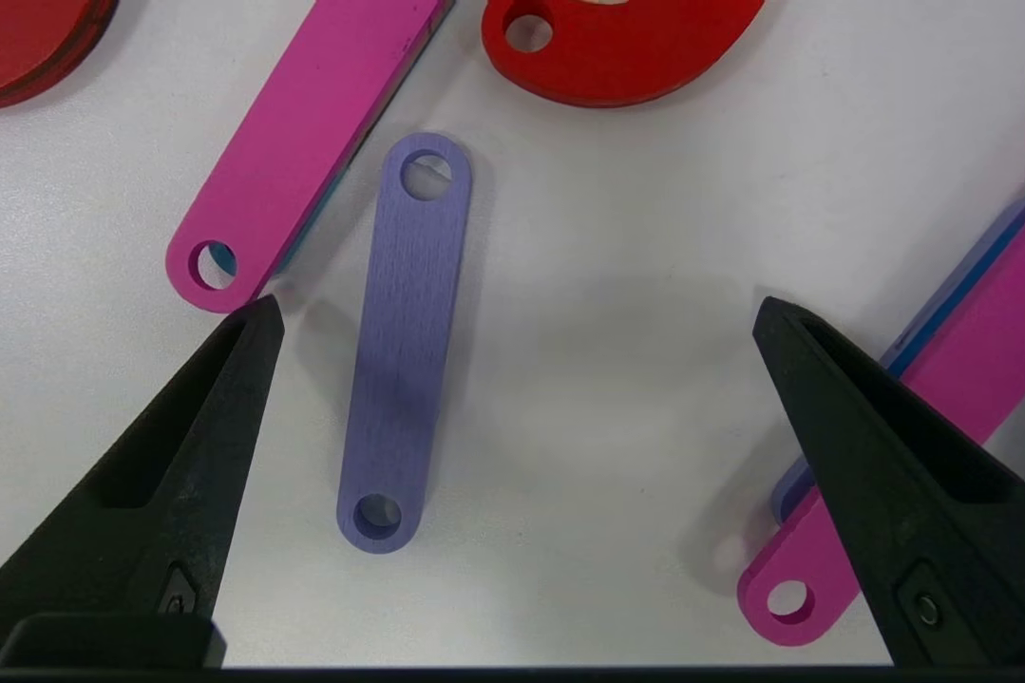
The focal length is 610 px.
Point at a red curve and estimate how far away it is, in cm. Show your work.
Location: (619, 47)
Endpoints: (486, 54), (724, 54)
Span in pixels = 724 - 486 = 238 px
Physical span ~ 4.6 cm
Depth = focal length * physical span / span in pixels = 610 * 4.6 / 238 = 11.8 cm
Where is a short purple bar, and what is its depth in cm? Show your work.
Location: (406, 343)
Endpoints: (374, 553), (434, 133)
Span in pixels = sqrt((434 - 374)**2 + (553 - 133)**2) = 424 px
Physical span ~ 8.8 cm
Depth = focal length * physical span / span in pixels = 610 * 8.8 / 424 = 12.7 cm
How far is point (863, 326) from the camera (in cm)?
13.2
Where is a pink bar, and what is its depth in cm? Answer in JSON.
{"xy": [306, 142], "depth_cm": 11.8}
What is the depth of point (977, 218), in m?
0.129
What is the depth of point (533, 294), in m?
0.132
